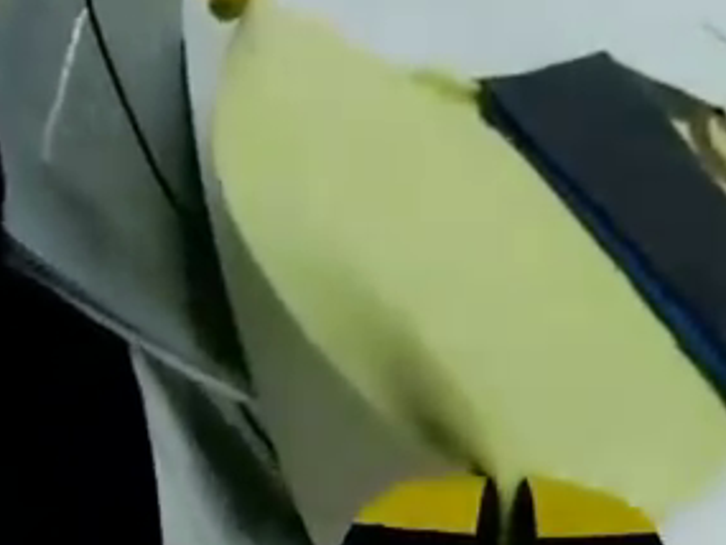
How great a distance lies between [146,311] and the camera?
26.3 centimetres

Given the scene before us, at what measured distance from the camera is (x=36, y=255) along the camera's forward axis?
7.97 inches

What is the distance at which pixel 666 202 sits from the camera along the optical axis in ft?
1.05

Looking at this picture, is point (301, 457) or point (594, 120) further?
point (594, 120)

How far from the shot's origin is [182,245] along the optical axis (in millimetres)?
341

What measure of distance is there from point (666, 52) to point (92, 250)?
524mm

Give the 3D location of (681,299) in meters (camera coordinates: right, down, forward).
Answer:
(0.184, 0.019, 0.276)

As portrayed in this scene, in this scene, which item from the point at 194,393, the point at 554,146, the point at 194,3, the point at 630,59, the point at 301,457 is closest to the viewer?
the point at 301,457

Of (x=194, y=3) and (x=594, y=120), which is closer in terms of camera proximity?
(x=594, y=120)

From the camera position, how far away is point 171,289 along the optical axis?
0.30 meters

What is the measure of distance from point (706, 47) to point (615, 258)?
0.34 meters

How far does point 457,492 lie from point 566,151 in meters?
0.31

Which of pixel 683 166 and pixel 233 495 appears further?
pixel 683 166

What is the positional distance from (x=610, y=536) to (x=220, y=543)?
0.771ft

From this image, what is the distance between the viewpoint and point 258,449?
290 mm

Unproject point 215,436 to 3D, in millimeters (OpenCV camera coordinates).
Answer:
(-87, 93, 291)

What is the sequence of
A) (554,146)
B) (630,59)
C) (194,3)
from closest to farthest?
(554,146), (630,59), (194,3)

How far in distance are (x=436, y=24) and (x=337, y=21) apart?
105 mm

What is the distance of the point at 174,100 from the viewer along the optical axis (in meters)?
0.45

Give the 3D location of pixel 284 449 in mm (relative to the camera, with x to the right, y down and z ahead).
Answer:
(-42, 87, 257)

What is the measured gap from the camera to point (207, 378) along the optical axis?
0.28m

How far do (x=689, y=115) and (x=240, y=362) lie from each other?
38.8 centimetres

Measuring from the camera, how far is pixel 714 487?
21.3cm
